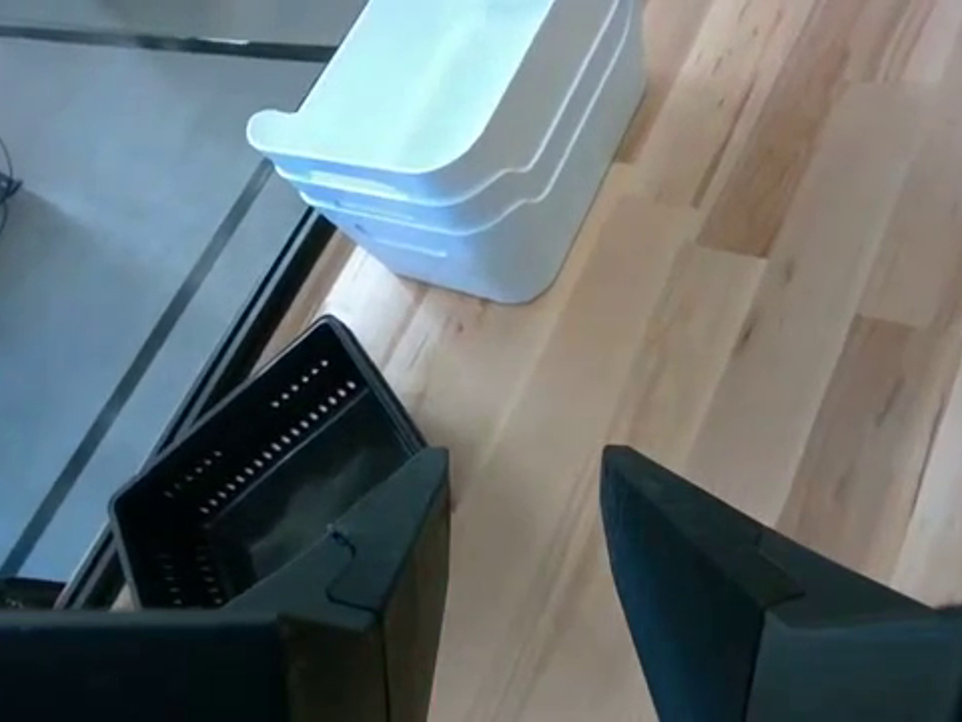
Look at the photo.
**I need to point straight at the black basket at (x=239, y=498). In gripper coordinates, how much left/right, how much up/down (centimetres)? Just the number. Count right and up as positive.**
-14.9, -14.8

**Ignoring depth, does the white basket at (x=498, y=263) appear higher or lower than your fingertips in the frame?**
higher

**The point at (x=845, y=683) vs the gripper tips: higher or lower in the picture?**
lower

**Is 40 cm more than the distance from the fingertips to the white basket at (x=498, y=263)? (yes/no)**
yes

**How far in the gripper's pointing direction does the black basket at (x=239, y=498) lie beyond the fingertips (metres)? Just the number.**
0.235

